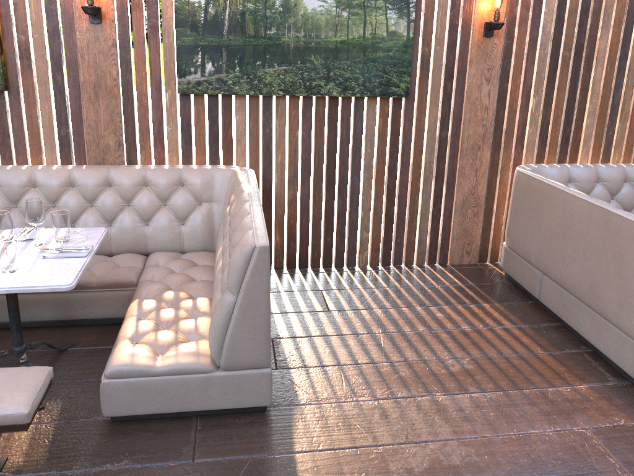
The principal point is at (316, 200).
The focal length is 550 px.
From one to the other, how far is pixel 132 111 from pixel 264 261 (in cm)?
197

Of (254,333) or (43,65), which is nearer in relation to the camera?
(254,333)

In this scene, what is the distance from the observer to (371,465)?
230cm

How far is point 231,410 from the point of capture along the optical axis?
2.59 metres

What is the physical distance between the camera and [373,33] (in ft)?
12.6

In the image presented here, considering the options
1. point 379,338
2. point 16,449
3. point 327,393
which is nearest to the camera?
point 16,449

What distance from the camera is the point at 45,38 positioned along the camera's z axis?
361 cm

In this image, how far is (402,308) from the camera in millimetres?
3703

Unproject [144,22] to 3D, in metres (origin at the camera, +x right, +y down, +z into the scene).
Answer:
(-1.16, -1.20, 3.69)

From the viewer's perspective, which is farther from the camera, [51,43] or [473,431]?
[51,43]

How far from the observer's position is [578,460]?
2.36 meters

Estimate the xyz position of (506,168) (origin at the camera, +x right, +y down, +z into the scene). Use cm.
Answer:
(150, -26, 434)

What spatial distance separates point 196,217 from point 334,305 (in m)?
1.12

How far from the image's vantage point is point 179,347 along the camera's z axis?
8.41 feet

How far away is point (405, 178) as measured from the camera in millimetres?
4242

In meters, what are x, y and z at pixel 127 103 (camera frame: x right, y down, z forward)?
(-1.31, -0.67, 3.78)

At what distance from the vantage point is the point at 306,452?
93.3 inches

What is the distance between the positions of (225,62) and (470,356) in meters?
2.44

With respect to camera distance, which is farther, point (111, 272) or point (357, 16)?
point (357, 16)

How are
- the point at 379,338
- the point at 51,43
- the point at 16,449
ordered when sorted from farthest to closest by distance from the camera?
the point at 51,43 → the point at 379,338 → the point at 16,449

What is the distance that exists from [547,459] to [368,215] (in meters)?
2.24

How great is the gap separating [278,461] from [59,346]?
61.3 inches

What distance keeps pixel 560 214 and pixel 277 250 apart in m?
2.03
